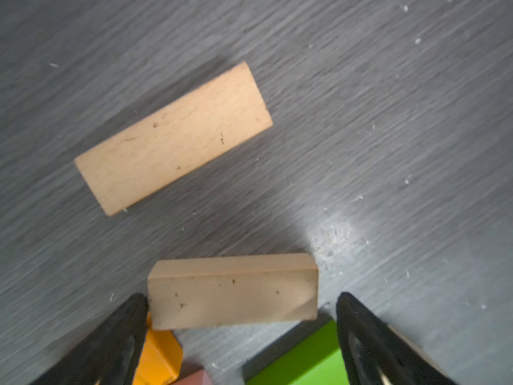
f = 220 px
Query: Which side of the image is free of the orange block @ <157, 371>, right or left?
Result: right
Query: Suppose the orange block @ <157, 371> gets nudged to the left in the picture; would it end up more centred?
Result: no
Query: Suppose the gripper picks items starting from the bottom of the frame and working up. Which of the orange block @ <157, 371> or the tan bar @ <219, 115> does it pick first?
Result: the orange block
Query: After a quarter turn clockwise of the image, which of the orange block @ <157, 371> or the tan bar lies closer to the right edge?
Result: the tan bar
